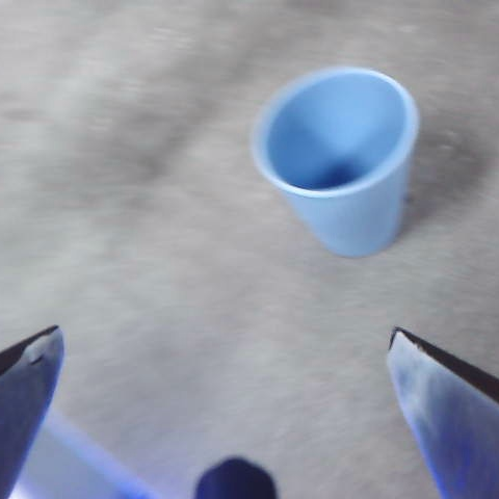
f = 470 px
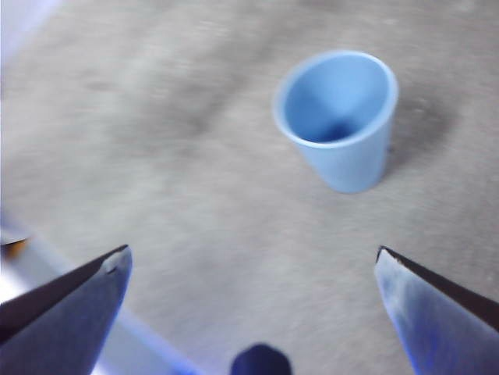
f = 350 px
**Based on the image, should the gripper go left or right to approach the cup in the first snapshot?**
Right

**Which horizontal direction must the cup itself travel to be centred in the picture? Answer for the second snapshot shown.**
Left

